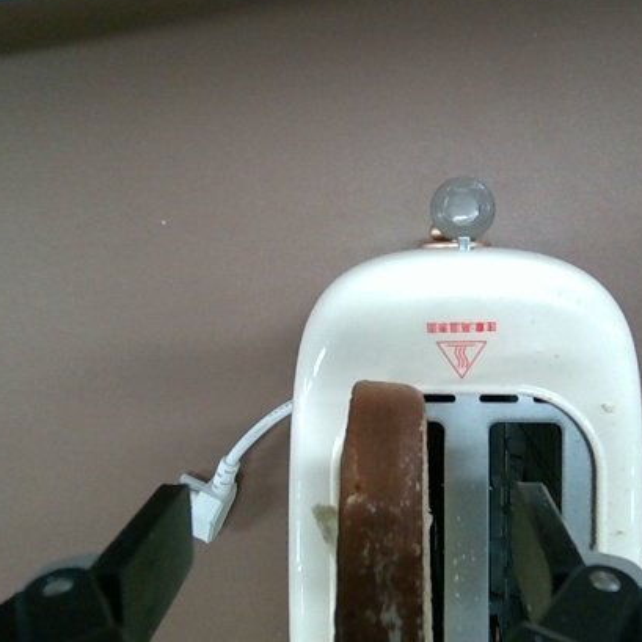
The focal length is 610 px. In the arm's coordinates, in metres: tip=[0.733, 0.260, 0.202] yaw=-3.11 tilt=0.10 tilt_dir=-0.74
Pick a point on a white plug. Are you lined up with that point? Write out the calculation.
White plug: pixel (211, 504)
Where the gripper would land: (353, 502)
Gap right in the picture ≈ -0.112 m
Gap up in the picture ≈ -0.078 m
Picture right, in the arm's axes = (cos(yaw), sin(yaw)) = (cos(-3.11), sin(-3.11)) = (-1.000, -0.032)
Picture up, in the arm's axes = (-sin(yaw), cos(yaw)) = (0.032, -1.000)
Move = gap right × picture right + gap up × picture up = -0.112 × (-1.000, -0.032) + (-0.078) × (0.032, -1.000) = (0.110, 0.082) m
New position = tip + move = (0.733, 0.260) + (0.110, 0.082) = (0.843, 0.342) m
Distance to move = √(0.110² + 0.082²) = 0.137 m
Lined up (within 0.02 m)? 0.137 ≥ 0.02, so no
